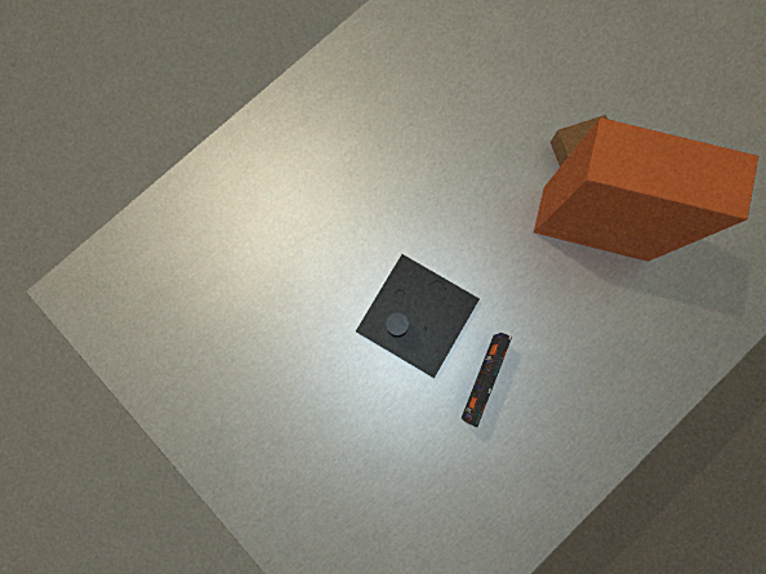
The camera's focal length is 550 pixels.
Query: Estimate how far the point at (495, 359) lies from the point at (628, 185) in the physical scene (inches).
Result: 8.8 in
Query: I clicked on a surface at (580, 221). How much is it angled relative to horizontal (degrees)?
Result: 90°
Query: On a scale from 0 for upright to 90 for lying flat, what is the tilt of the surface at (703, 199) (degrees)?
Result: 90°
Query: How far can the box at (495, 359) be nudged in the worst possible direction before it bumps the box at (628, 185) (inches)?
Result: 5.3 in
